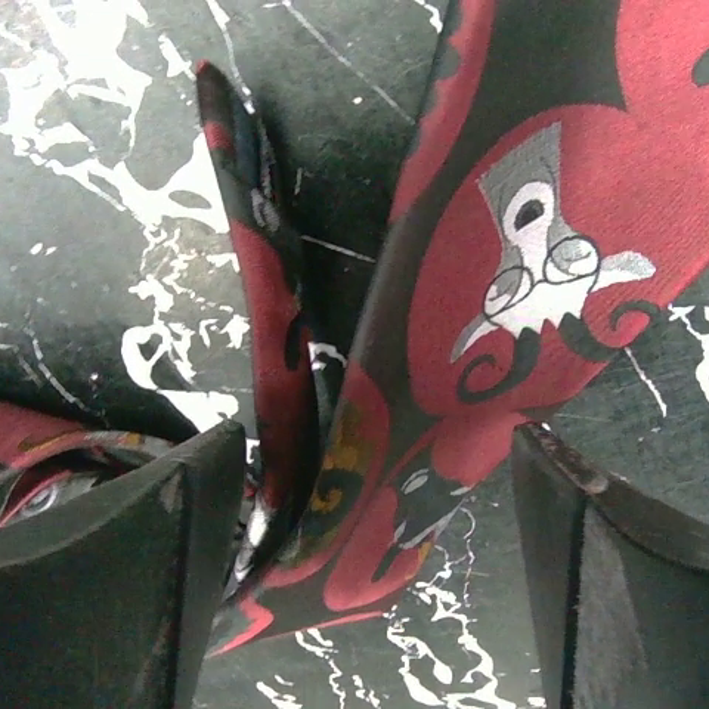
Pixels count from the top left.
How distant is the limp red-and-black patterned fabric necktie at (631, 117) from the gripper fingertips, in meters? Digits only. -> 0.085
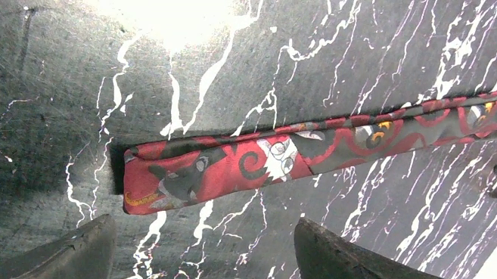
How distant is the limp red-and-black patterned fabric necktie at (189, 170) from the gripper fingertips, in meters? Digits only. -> 0.037
